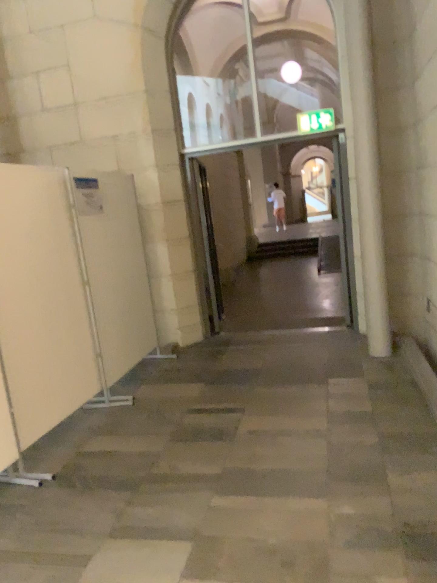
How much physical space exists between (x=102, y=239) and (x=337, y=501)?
2795 millimetres

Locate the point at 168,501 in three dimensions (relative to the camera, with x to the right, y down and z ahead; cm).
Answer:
(-27, 112, 252)

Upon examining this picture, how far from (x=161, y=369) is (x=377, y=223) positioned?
95.9 inches

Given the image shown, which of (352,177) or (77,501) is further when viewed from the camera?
(352,177)

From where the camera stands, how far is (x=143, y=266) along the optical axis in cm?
496

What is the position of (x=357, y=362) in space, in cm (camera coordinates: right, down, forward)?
(124, 65, 428)

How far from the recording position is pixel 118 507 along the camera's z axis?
2.51 meters

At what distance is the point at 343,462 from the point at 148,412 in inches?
63.6

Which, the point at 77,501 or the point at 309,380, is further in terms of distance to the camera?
the point at 309,380

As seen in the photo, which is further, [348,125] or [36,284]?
[348,125]

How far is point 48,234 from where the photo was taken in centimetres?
340

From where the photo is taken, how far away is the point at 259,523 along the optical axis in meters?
2.26

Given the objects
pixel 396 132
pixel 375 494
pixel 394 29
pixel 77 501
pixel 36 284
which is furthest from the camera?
pixel 396 132

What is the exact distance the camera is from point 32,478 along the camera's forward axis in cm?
286

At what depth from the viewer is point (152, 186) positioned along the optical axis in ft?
16.4

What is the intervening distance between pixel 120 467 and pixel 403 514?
1620 mm

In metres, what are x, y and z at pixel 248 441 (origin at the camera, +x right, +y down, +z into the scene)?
(0.18, 0.97, 3.06)

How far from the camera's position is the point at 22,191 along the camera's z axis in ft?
10.5

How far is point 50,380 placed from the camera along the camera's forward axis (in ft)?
10.9

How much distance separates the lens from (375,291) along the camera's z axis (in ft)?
14.4

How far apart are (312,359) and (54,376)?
7.54 ft

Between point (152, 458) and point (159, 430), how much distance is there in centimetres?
38

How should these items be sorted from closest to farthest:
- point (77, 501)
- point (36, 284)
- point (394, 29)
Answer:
point (77, 501) < point (36, 284) < point (394, 29)
